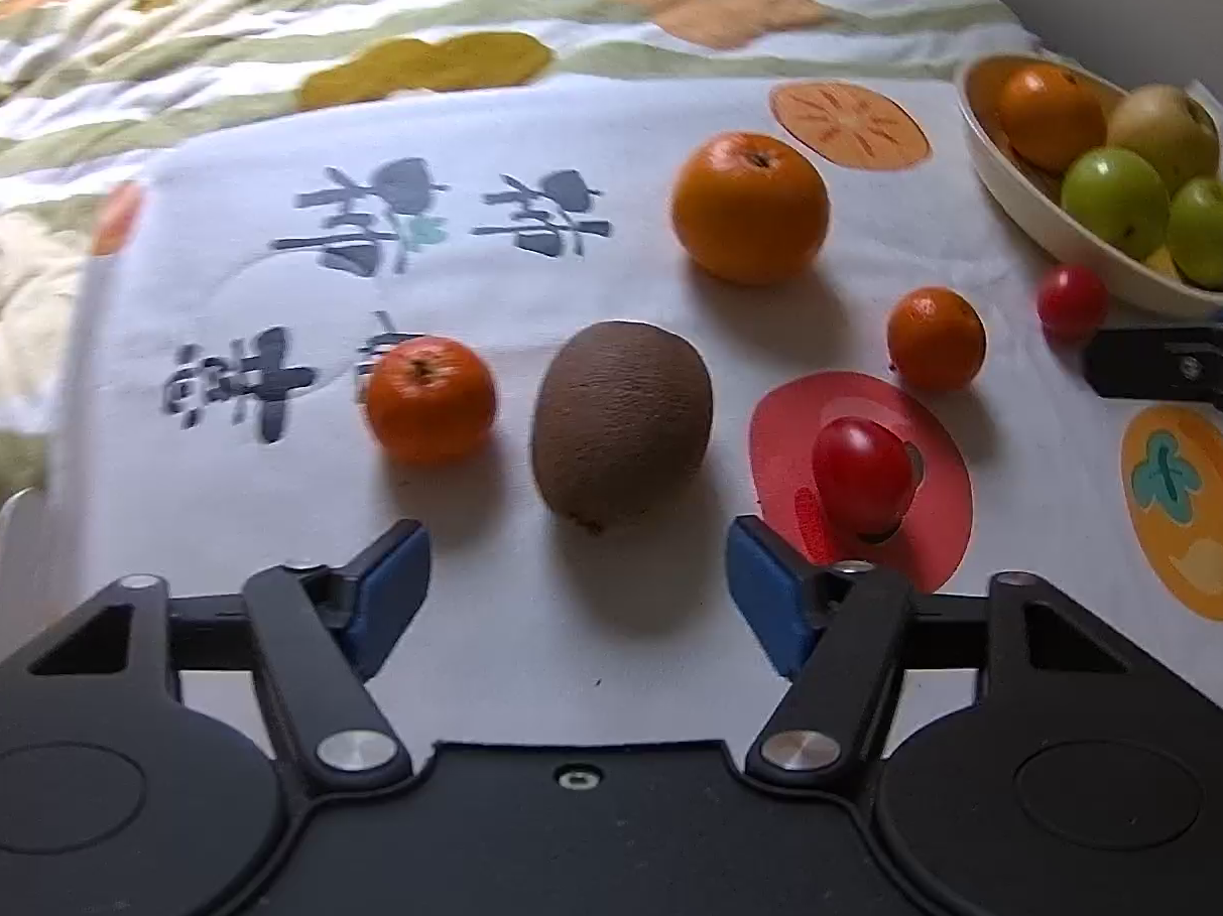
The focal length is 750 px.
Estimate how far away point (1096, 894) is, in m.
0.036
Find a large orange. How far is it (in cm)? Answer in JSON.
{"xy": [751, 200], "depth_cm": 24.8}
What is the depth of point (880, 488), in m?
0.199
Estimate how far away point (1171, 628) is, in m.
0.187
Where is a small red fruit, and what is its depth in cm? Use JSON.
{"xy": [863, 473], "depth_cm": 20.1}
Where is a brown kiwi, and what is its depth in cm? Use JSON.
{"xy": [628, 399], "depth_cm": 19.8}
